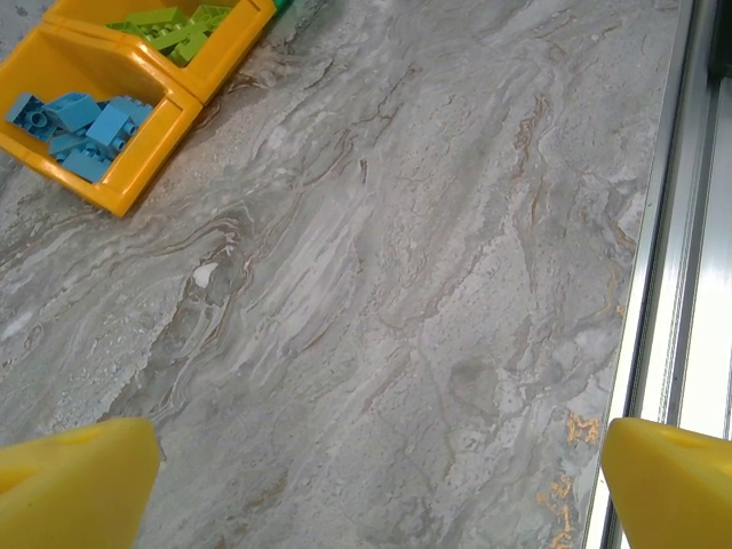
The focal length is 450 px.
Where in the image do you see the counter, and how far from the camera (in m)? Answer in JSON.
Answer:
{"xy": [399, 287], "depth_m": 0.305}

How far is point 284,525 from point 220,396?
0.308 feet

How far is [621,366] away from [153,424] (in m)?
0.305

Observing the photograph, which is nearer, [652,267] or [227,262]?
[652,267]

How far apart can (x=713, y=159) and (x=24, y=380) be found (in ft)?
1.734

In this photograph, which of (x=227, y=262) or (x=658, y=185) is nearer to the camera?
(x=658, y=185)

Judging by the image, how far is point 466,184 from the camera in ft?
1.061

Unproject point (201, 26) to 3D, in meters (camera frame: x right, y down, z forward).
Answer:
(-0.160, -0.234, 0.419)

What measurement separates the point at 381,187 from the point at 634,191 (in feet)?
0.564

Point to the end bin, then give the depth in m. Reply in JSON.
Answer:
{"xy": [126, 173], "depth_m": 0.359}

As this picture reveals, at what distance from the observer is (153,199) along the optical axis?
1.300ft

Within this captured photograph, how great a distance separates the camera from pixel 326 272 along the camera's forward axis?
1.062 feet

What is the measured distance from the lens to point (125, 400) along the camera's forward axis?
32.4 centimetres

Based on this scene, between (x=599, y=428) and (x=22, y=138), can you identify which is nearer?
(x=599, y=428)

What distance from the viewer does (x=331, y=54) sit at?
0.412 metres

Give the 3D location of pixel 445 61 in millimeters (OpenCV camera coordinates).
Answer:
(62, -180, 374)

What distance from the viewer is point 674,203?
11.19 inches

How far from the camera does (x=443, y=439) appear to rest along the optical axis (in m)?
0.261

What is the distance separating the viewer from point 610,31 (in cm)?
34.5
